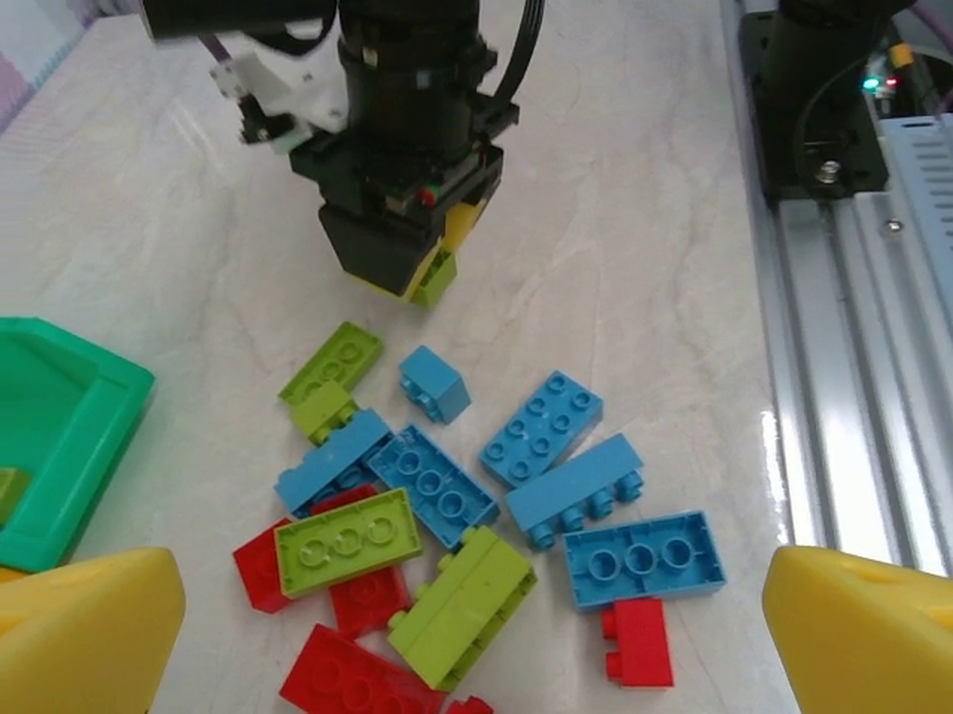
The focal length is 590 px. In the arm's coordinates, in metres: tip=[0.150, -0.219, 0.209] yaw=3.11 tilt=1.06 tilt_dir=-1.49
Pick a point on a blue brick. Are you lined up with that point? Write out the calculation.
Blue brick: pixel (663, 557)
Going straight down, the gripper lands at: (560, 684)
Gap right in the picture ≈ 0.050 m
Gap up in the picture ≈ 0.046 m
Picture right, in the arm's axes = (cos(yaw), sin(yaw)) = (cos(3.11), sin(3.11)) = (-1.000, 0.032)
Picture up, in the arm's axes = (-sin(yaw), cos(yaw)) = (-0.032, -1.000)
Move = gap right × picture right + gap up × picture up = 0.050 × (-1.000, 0.032) + 0.046 × (-0.032, -1.000) = (-0.051, -0.044) m
Goal = tip + move = (0.150, -0.219) + (-0.051, -0.044) = (0.099, -0.263) m
Length of the move = √((-0.051)² + (-0.044)²) = 0.067 m
Lined up (within 0.02 m)? 0.067 ≥ 0.02, so no
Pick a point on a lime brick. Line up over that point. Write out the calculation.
Lime brick: pixel (349, 542)
Going straight down, the gripper lands at: (560, 684)
Gap right in the picture ≈ -0.091 m
Gap up in the picture ≈ 0.059 m
Picture right, in the arm's axes = (cos(yaw), sin(yaw)) = (cos(3.11), sin(3.11)) = (-1.000, 0.032)
Picture up, in the arm's axes = (-sin(yaw), cos(yaw)) = (-0.032, -1.000)
Move = gap right × picture right + gap up × picture up = -0.091 × (-1.000, 0.032) + 0.059 × (-0.032, -1.000) = (0.089, -0.062) m
Goal = tip + move = (0.150, -0.219) + (0.089, -0.062) = (0.239, -0.281) m
Length of the move = √(0.089² + (-0.062)²) = 0.108 m
Already lined up (within 0.02 m)? 0.108 ≥ 0.02, so no
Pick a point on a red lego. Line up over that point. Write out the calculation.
Red lego: pixel (633, 624)
Going straight down, the gripper lands at: (560, 684)
Gap right in the picture ≈ 0.032 m
Gap up in the picture ≈ 0.019 m
Picture right, in the arm's axes = (cos(yaw), sin(yaw)) = (cos(3.11), sin(3.11)) = (-1.000, 0.032)
Picture up, in the arm's axes = (-sin(yaw), cos(yaw)) = (-0.032, -1.000)
Move = gap right × picture right + gap up × picture up = 0.032 × (-1.000, 0.032) + 0.019 × (-0.032, -1.000) = (-0.033, -0.018) m
Goal = tip + move = (0.150, -0.219) + (-0.033, -0.018) = (0.117, -0.237) m
Length of the move = √((-0.033)² + (-0.018)²) = 0.038 m
Already lined up (within 0.02 m)? 0.038 ≥ 0.02, so no
